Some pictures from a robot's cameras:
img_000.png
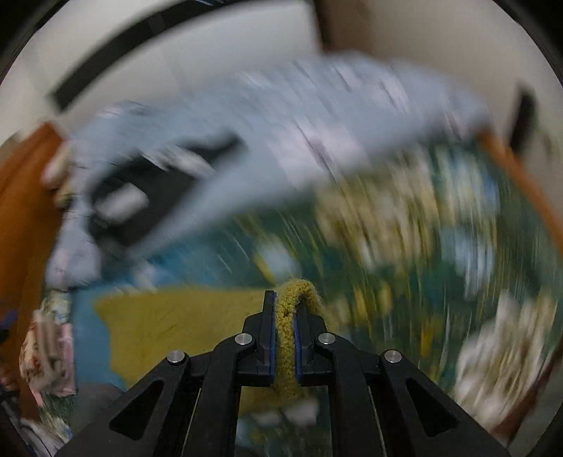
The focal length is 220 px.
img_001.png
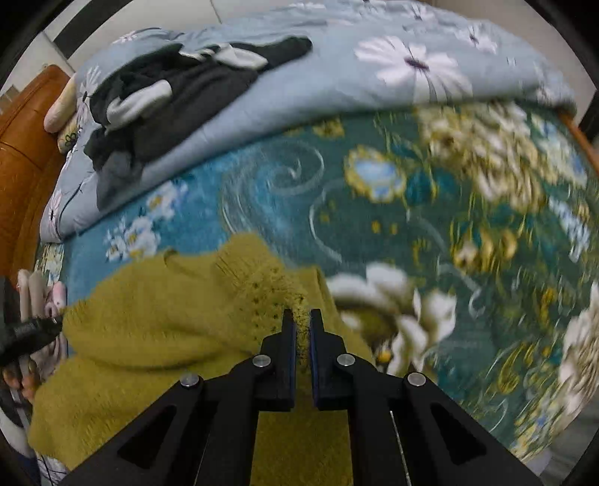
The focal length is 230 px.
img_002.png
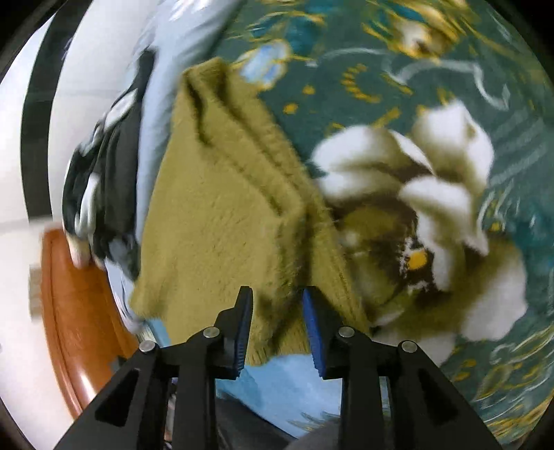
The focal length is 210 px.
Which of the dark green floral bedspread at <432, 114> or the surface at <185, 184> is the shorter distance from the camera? the dark green floral bedspread at <432, 114>
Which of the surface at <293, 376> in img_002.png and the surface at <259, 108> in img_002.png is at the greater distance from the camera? the surface at <293, 376> in img_002.png
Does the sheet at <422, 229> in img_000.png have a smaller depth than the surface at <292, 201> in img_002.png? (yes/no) no
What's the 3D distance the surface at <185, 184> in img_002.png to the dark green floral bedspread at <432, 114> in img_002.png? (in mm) 200 millimeters
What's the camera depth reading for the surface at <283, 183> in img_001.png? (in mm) 260 millimeters
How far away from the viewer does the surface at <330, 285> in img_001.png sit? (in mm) 209 millimeters
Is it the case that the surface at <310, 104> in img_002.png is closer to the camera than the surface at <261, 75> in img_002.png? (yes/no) yes
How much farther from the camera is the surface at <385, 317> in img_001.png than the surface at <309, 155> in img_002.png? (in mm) 58 millimeters
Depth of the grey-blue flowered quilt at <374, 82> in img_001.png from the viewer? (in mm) 252 millimeters
